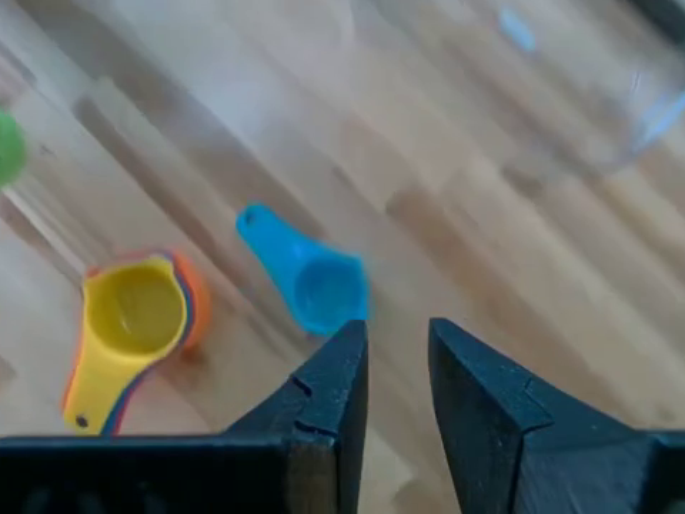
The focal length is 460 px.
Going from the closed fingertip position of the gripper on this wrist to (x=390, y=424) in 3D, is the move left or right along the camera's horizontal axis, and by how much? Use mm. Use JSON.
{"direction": "right", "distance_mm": 25}

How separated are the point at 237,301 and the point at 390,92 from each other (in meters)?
0.22

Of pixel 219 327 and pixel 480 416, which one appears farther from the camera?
pixel 219 327

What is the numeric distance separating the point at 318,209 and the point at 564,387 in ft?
0.83

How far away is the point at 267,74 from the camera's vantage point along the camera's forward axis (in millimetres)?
398

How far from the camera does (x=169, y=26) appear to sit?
1.325 feet

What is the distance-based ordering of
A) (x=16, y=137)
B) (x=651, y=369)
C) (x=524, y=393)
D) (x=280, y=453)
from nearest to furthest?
(x=280, y=453)
(x=524, y=393)
(x=16, y=137)
(x=651, y=369)

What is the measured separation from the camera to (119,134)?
1.317 ft

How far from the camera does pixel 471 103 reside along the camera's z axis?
0.39 meters

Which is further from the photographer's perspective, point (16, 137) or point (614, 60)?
point (614, 60)

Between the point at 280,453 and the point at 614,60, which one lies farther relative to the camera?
the point at 614,60

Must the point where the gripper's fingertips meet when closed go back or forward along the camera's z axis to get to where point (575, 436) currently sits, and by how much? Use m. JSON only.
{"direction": "back", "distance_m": 0.053}

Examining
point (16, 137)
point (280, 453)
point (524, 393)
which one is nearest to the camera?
point (280, 453)

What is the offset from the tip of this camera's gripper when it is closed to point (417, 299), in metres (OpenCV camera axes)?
(0.048, 0.016, 0.275)

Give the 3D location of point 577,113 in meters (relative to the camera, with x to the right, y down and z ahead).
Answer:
(0.200, -0.122, 0.384)

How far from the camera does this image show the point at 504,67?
15.29 inches

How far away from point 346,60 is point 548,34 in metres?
0.17

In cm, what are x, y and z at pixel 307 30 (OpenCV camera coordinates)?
(-3.0, -19.5, 39.8)

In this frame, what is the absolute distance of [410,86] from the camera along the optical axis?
0.39 m

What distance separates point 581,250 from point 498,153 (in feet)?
0.35

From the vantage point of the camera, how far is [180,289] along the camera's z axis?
1.086ft

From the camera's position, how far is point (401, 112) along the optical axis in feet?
1.28

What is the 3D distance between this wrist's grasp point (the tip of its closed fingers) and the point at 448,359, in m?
0.02

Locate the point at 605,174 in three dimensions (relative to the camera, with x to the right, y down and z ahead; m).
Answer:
(0.223, -0.069, 0.380)

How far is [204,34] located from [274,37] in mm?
61

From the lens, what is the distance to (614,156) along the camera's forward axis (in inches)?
14.98

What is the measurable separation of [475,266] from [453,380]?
31.0cm
